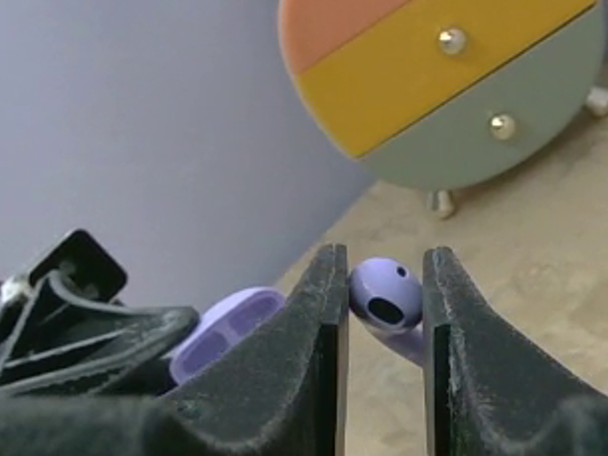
For this image, is the camera closer to point column 150, row 142 or not, when compared with point column 415, row 405? Return a boolean.
Answer:
False
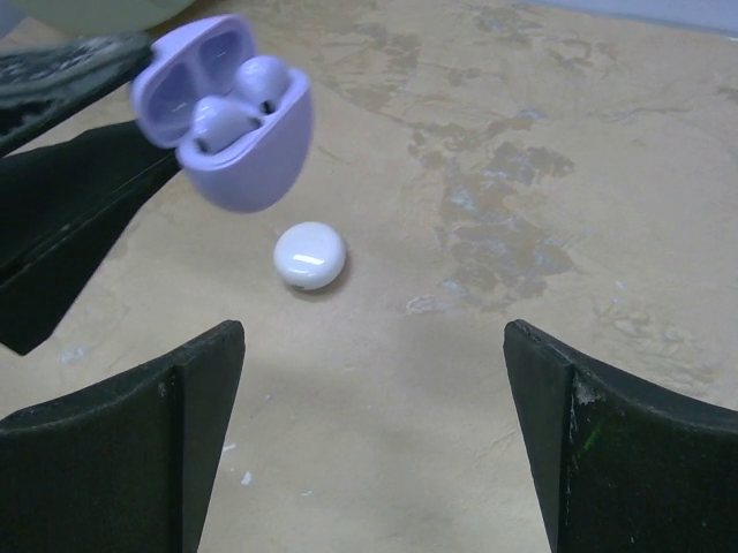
For this image, is the camera closer to point column 158, row 527 or not, when compared with point column 408, row 154? Return a boolean.
Answer:
True
